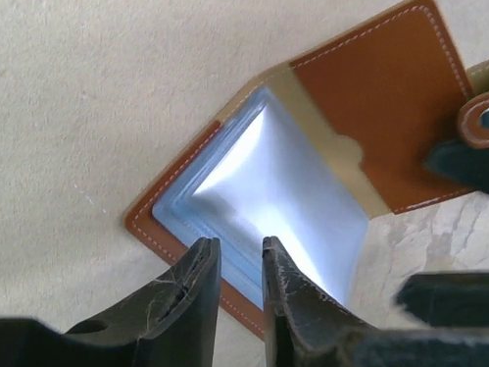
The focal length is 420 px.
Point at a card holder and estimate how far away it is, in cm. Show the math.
Position in the image: (300, 164)
Opposite edges: (260, 74), (384, 213)
Size in pixels = sqrt((384 - 260)**2 + (213 - 74)**2) = 186 px
Real size ~ 9.3 cm
Distance from the camera = focal length * real size / size in pixels = 420 * 9.3 / 186 = 21.0 cm
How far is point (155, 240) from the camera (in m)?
0.175
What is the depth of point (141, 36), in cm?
15.8
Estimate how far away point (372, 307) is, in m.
0.258
